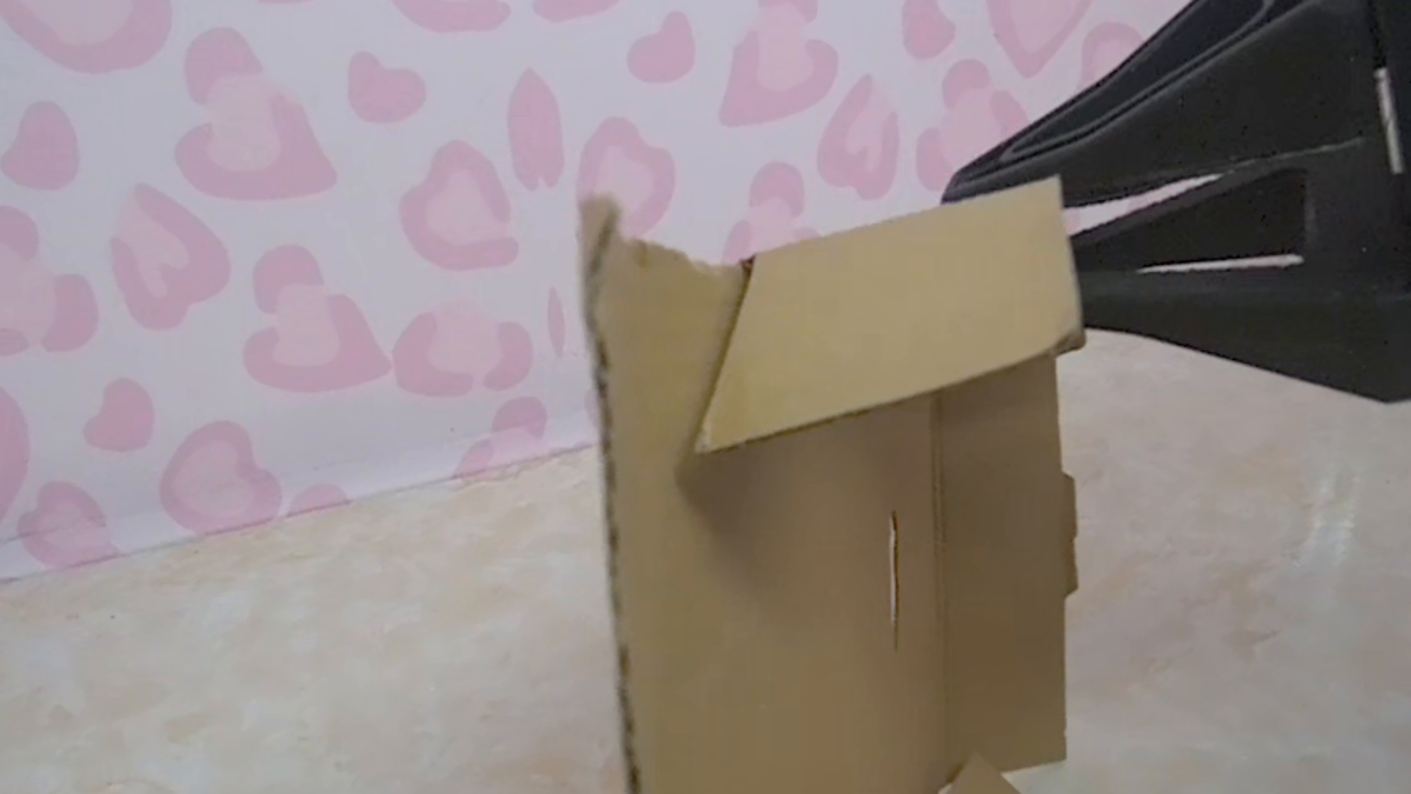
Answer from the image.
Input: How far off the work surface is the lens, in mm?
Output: 276
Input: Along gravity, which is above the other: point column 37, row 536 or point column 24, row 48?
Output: point column 24, row 48
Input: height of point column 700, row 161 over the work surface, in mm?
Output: 126
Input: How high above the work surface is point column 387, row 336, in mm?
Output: 67
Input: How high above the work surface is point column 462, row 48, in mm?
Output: 195
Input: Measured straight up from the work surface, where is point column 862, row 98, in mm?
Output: 145
